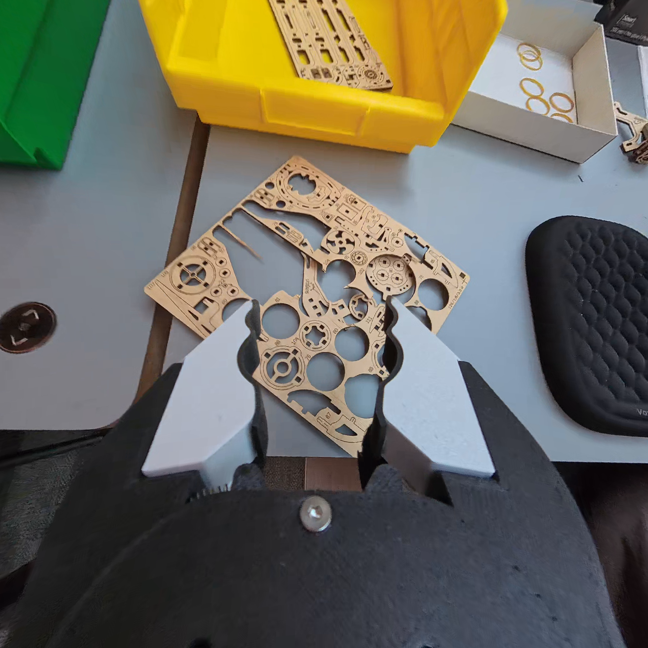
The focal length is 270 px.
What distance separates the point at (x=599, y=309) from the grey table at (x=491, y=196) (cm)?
Best guess: 13.1 centimetres.
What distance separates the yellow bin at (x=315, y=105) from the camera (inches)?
The camera is 7.7 inches from the yellow bin at (x=315, y=105).
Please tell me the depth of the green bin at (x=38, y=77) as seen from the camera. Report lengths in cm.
Roughly 18.6 centimetres from the viewpoint.
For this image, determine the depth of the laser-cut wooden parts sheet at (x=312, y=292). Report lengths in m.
I'd estimate 0.201 metres.
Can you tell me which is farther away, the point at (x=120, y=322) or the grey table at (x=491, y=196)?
The grey table at (x=491, y=196) lies farther out.
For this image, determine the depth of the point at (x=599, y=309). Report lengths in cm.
I'd say 21.5 centimetres.
